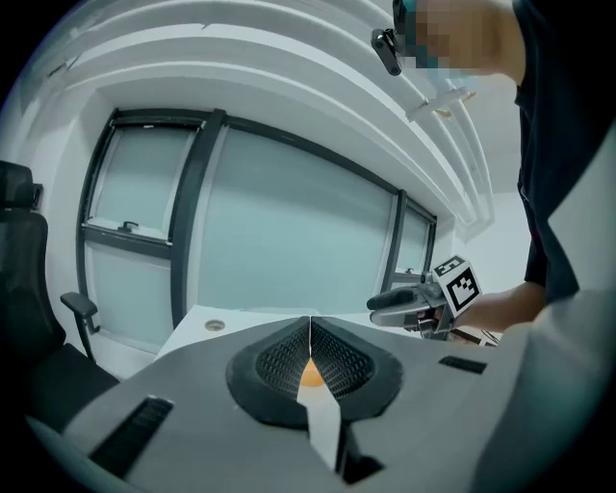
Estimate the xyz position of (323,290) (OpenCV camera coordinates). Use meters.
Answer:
(0.118, 0.368, 1.157)

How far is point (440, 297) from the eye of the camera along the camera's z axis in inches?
6.97

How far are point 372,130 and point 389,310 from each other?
42.82 inches

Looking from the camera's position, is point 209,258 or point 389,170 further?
point 389,170

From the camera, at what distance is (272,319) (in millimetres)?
545

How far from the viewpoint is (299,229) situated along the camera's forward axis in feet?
3.365

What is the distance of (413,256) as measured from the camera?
1.616m

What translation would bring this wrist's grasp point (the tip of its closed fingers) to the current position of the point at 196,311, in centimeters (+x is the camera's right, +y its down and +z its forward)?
(-42.6, 19.3, 32.4)

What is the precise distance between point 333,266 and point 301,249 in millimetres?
312

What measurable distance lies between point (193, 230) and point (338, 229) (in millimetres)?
1019

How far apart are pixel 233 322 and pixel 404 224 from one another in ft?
5.797

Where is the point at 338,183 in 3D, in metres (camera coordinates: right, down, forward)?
(0.232, -0.501, 1.108)

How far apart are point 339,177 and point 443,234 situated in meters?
1.736

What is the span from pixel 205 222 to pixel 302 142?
2.779ft

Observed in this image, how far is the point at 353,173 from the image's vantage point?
3.789ft

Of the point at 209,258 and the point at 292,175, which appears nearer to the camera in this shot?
the point at 209,258

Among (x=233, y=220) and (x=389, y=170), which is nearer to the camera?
(x=233, y=220)

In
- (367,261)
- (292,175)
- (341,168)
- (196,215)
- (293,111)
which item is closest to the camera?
(293,111)

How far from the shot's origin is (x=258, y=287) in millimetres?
954

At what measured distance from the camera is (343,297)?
1.247 metres

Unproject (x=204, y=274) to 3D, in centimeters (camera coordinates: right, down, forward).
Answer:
(-67.6, 19.0, 81.0)

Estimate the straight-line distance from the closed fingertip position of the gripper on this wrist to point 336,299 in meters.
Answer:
1.213

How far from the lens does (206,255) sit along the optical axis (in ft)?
2.641

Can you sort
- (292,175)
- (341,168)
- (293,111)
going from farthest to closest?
(341,168), (292,175), (293,111)

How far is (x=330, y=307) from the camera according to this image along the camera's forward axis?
120.8 cm

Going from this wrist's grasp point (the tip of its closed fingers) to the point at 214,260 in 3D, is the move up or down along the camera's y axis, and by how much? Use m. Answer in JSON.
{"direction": "down", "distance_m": 0.042}

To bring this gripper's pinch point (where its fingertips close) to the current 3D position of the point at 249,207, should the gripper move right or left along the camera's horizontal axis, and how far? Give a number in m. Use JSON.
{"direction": "left", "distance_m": 0.391}
